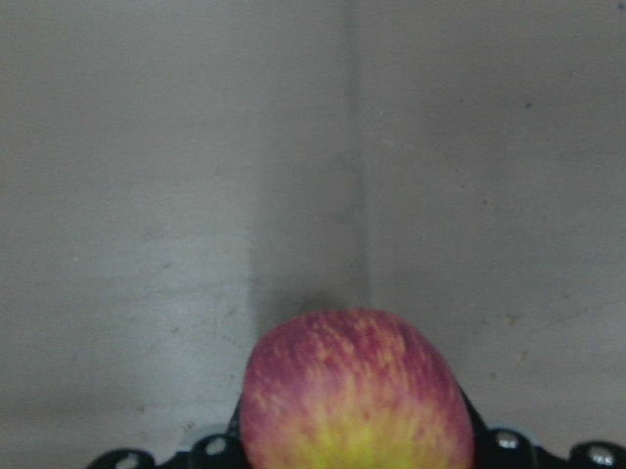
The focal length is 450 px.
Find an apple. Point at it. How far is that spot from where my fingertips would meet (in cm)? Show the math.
Where the fingertips would meet: at (348, 398), depth: about 16.0 cm
Apple: at (348, 390), depth: about 10.6 cm
Ahead = object depth - fingertip depth = 10.6 - 16.0 = -5.4 cm
Right of the fingertips: about -0.4 cm
Down from the fingertips: about -2.1 cm
Total distance = sqrt(ahead^2 + right^2 + down^2) = sqrt((-5.4)^2 + (-0.4)^2 + (-2.1)^2) = 5.8 cm
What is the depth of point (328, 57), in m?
0.162
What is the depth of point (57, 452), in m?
0.168
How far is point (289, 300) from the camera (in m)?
0.165
